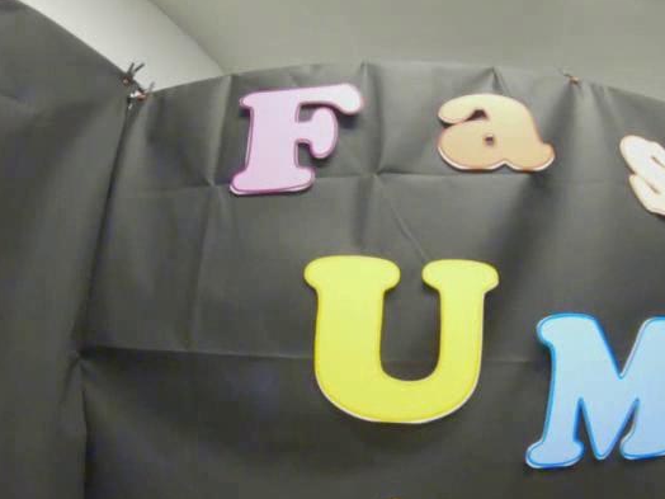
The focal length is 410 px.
Estimate the distance between the camera and the spot at (284, 293). In centimetres, please. Number only.
77.3
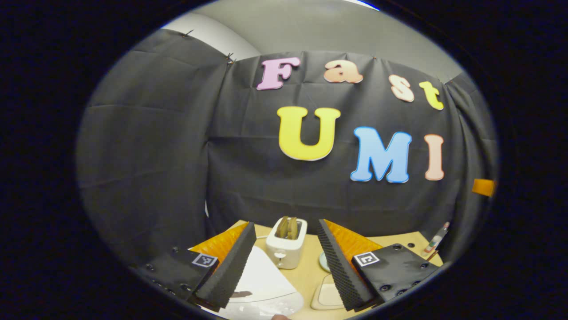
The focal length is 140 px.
Estimate the distance between the camera and the spot at (297, 210). In centimetres, please. Number only.
76.2
